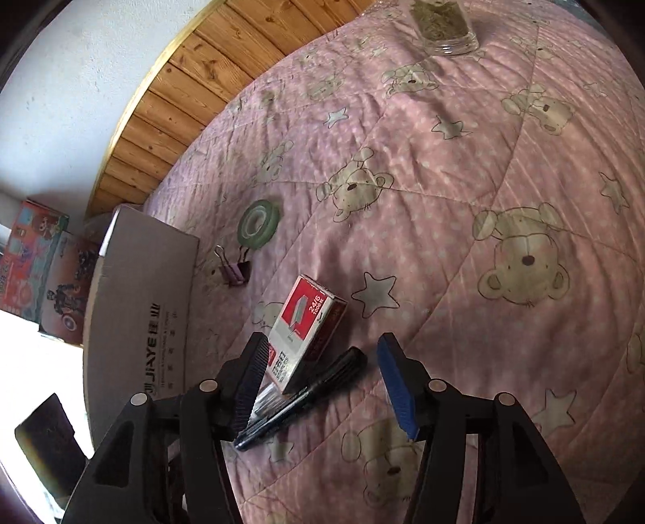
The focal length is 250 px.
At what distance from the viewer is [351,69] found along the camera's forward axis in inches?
9.09

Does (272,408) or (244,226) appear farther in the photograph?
(244,226)

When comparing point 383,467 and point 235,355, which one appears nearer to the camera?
point 383,467

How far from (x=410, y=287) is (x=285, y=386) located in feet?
0.309

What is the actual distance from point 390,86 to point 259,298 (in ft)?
0.766

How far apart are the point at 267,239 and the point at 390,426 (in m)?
0.173

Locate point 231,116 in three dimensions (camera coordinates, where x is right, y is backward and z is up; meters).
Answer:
(-0.187, -0.412, 0.323)

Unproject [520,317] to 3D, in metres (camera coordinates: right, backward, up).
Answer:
(0.097, -0.092, -0.021)

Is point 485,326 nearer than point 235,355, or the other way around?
point 485,326

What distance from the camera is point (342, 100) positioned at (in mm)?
218

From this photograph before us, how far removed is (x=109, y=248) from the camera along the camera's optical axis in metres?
0.193

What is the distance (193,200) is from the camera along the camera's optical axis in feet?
1.205

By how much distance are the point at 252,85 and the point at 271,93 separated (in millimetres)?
138

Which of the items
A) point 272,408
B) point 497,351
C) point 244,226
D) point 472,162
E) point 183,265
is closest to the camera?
point 497,351

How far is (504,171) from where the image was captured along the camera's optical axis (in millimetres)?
111

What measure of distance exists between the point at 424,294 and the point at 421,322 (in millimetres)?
15

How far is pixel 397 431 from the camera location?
0.110m

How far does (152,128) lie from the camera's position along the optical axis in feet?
1.507

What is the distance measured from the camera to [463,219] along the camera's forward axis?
0.122 metres

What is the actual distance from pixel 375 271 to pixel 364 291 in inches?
0.52

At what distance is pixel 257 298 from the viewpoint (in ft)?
0.656

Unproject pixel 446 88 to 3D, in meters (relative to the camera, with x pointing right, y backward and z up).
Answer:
(0.105, -0.147, 0.158)

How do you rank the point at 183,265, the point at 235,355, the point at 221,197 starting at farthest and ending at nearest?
the point at 221,197 > the point at 183,265 > the point at 235,355
